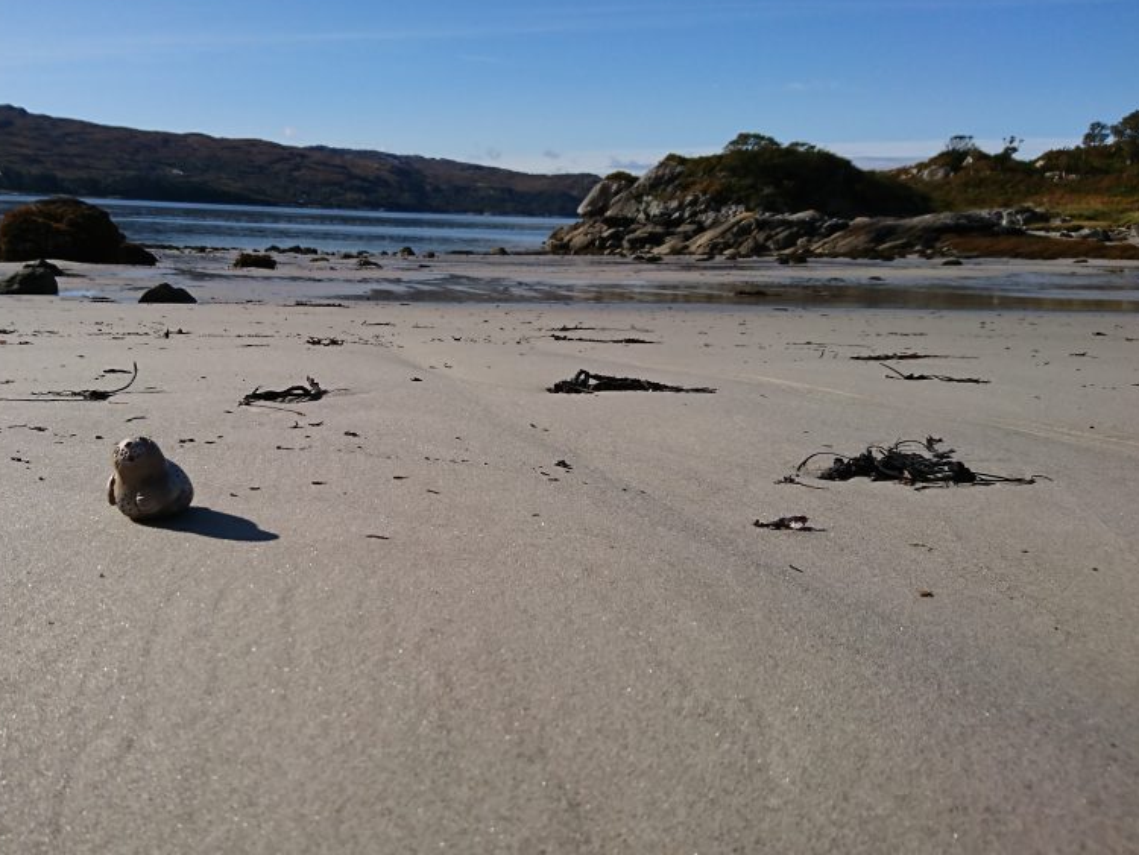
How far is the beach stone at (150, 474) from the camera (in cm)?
280.7
